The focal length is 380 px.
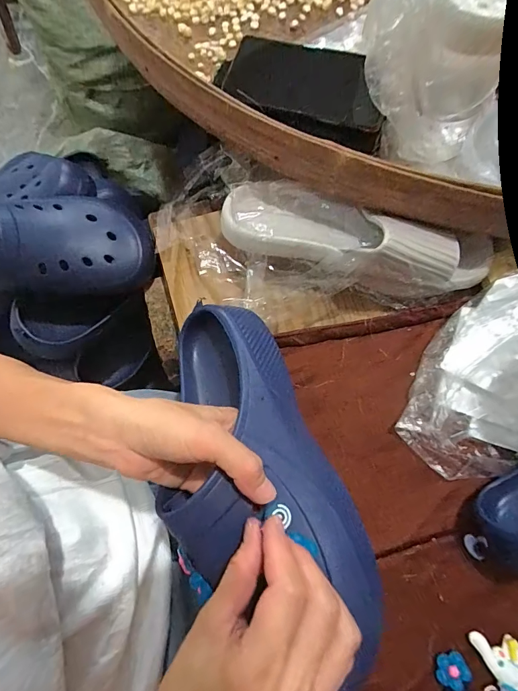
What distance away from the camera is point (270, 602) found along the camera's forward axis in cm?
18.6

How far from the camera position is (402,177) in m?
0.31

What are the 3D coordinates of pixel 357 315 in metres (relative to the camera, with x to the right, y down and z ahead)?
(0.105, -0.032, 0.405)

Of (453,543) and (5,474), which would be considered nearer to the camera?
(5,474)

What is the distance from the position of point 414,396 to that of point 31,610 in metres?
0.34

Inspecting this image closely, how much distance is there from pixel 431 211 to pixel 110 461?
0.32m

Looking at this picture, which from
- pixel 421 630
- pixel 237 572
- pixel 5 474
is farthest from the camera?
pixel 421 630

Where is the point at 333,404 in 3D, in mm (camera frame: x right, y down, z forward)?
(73, 58, 371)

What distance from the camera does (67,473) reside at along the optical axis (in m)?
0.37

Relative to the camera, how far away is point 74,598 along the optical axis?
317 mm

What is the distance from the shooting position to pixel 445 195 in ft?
1.03

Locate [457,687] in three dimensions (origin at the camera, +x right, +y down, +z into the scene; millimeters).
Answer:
(154, 265, 295)

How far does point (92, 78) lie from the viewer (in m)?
1.02

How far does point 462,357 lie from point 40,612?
395 mm

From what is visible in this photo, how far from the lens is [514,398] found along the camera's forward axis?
1.154 feet

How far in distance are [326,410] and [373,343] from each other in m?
0.09

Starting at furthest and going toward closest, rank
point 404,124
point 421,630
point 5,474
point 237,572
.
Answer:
point 404,124, point 421,630, point 5,474, point 237,572

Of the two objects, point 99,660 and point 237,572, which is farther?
point 99,660

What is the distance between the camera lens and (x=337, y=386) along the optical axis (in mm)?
377

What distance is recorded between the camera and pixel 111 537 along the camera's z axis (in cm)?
35.7

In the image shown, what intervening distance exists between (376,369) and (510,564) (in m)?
0.19

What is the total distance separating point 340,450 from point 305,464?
3.99 inches
